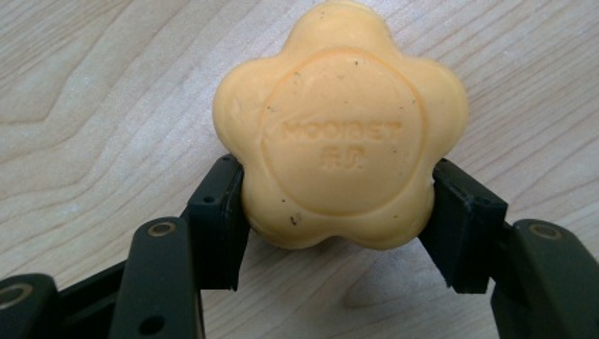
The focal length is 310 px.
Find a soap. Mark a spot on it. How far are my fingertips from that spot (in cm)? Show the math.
Where the fingertips would meet: at (327, 175), depth ~ 11.2 cm
Soap: at (339, 113), depth ~ 5.9 cm
Ahead = object depth - fingertip depth = 5.9 - 11.2 = -5.3 cm
Right of the fingertips ~ -0.2 cm
Down from the fingertips ~ -1.3 cm
Total distance = sqrt(ahead**2 + right**2 + down**2) = sqrt((-5.3)**2 + (-0.2)**2 + (-1.3)**2) = 5.5 cm
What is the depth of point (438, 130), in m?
0.062
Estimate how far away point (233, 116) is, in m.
0.063
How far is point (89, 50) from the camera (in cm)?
10.4
